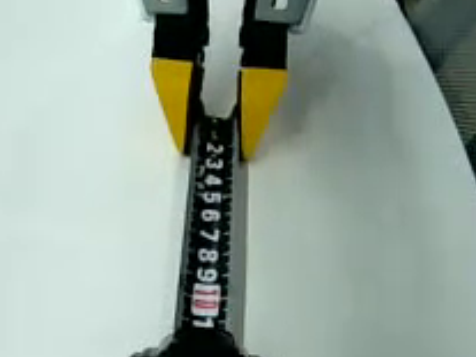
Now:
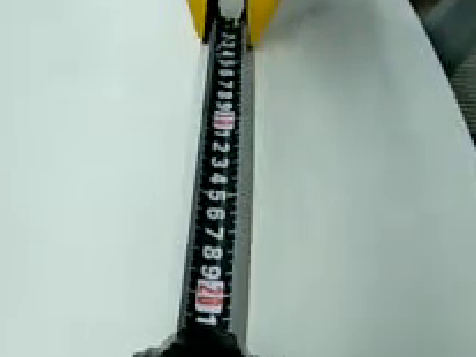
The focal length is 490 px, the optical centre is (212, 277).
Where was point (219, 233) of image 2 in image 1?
[212, 238]
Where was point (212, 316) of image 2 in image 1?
[209, 319]
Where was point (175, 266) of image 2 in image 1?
[169, 271]
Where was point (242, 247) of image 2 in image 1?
[235, 252]
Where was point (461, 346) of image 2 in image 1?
[454, 347]
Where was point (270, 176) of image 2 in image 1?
[261, 180]
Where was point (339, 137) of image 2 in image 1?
[329, 139]
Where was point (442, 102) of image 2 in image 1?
[431, 103]
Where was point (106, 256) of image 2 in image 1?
[100, 263]
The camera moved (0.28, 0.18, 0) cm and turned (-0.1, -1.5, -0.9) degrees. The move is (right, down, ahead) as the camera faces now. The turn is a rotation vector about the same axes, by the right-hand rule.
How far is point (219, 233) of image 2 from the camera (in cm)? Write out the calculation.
In image 1: (212, 238)
Lens distortion: small
With the camera's turn undone = (212, 238) rotated by (0.1, 1.5, 0.9) degrees = (225, 237)
Disparity in x = 225 - 219 = 6 px, too small to triangulate
Estimated depth: about 21.6 cm
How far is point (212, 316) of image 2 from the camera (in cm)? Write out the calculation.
In image 1: (209, 319)
Lens distortion: small
With the camera's turn undone = (209, 319) rotated by (0.1, 1.5, 0.9) degrees = (221, 318)
Disparity in x = 221 - 212 = 9 px, too small to triangulate
Estimated depth: about 19.5 cm
